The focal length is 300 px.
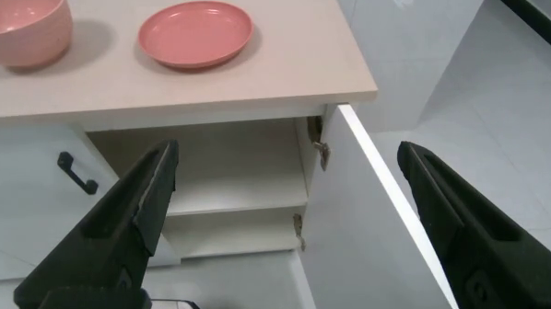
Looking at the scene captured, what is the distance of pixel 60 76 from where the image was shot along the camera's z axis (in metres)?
0.41

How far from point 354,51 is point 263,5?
0.19 metres

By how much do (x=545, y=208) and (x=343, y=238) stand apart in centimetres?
115.8

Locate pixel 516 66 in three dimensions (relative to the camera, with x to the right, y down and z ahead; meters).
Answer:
(1.299, -0.475, 1.637)

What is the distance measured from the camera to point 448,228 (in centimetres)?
9.0

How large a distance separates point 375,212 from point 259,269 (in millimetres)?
714

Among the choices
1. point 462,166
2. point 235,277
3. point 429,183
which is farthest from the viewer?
point 462,166

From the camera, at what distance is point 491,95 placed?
1.52 meters

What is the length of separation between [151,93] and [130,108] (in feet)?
0.11

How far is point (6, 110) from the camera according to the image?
38.0 cm

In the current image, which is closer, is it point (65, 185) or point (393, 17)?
point (65, 185)

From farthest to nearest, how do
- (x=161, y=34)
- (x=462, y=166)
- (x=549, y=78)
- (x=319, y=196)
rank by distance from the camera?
1. (x=549, y=78)
2. (x=462, y=166)
3. (x=319, y=196)
4. (x=161, y=34)

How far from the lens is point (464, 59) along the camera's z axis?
5.463 feet

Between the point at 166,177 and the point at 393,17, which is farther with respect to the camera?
the point at 393,17

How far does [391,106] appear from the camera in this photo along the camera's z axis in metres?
1.34

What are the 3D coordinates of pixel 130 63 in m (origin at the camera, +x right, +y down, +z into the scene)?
(-0.206, -0.129, 0.419)

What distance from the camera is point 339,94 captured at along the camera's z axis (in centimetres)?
41.1

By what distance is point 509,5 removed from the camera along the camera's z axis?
195.5 centimetres

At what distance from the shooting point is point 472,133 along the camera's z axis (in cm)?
138.6

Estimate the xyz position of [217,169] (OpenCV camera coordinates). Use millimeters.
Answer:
(-146, 38, 759)

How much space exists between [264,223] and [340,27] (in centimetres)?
65.5

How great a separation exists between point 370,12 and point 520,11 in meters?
1.62

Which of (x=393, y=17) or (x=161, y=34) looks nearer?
(x=161, y=34)
